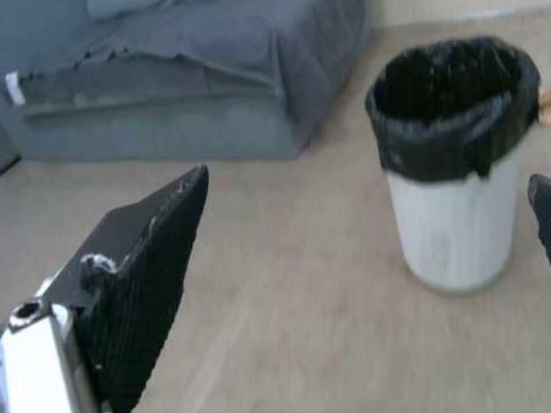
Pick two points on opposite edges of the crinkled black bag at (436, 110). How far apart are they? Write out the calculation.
Actual size ≈ 22.5 cm
Edge pixels: (370, 117), (537, 102)
Apparent size = √((537 - 370)² + (117 - 102)²) = 168 px
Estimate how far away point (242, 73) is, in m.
0.97
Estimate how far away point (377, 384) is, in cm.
58.1
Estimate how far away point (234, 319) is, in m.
0.74
